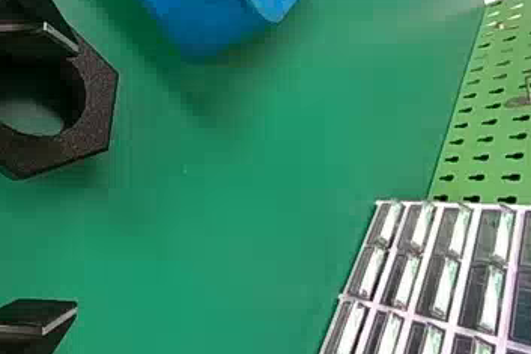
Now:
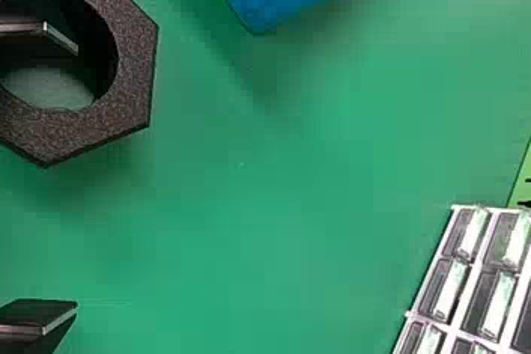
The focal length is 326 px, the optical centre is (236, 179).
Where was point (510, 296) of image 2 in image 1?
[416, 272]
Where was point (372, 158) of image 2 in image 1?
[302, 163]
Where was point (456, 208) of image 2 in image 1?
[379, 203]
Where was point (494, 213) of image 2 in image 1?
[406, 205]
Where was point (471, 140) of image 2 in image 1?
[390, 145]
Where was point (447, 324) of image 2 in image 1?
[370, 300]
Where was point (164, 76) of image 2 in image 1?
[117, 100]
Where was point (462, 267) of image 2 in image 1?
[381, 252]
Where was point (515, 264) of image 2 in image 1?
[419, 246]
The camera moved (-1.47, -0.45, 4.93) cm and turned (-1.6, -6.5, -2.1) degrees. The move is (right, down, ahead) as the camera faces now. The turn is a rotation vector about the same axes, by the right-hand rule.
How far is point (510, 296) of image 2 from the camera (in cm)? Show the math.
In image 1: (416, 272)
Lens distortion: small
Without the rotation = (416, 272) rotated by (1.6, 6.5, 2.1) degrees = (462, 276)
Shift in x = 462 - 510 = -48 px
Pixels from centre = 462 - 236 = 226 px
Depth = (focal length · move right - pixels from centre · move ahead) / shift = (326 · (-1.47) - 226 · 4.93) / (-48) = (-479.22 - 1114.18) / (-48) = -1593.4 / (-48) = 33.2 cm
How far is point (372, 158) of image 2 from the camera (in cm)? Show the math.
In image 1: (302, 163)
Lens distortion: small
Without the rotation = (302, 163) rotated by (1.6, 6.5, 2.1) degrees = (342, 156)
Shift in x = 342 - 372 = -30 px
Pixels from centre = 342 - 236 = 106 px
Depth = (focal length · move right - pixels from centre · move ahead) / shift = (326 · (-1.47) - 106 · 4.93) / (-30) = (-479.22 - 522.58) / (-30) = -1001.8 / (-30) = 33.4 cm
